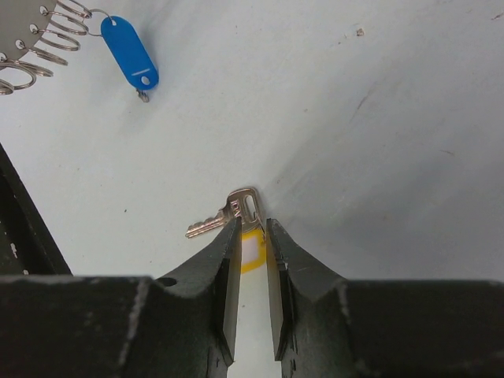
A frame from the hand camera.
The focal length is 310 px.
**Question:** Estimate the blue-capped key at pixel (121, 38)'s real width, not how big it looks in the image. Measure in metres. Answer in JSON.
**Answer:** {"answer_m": 0.02}

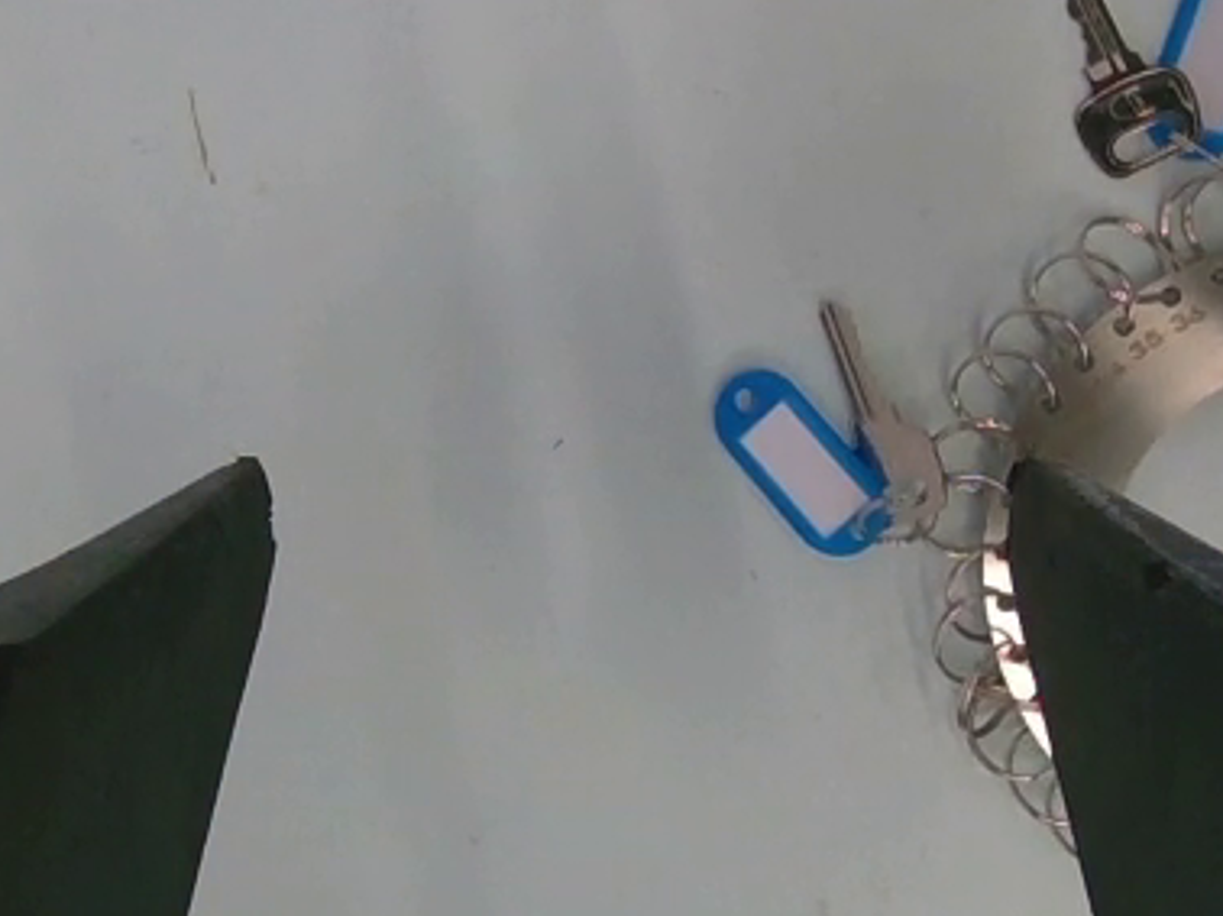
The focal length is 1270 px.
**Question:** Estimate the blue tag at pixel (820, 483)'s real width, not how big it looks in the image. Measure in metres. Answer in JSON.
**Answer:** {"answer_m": 0.02}

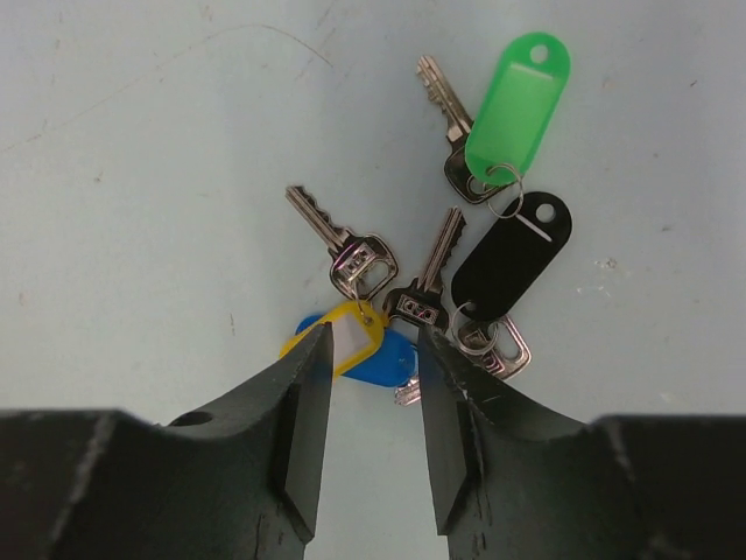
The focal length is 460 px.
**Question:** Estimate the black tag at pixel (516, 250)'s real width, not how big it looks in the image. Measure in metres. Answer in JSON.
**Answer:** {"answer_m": 0.02}

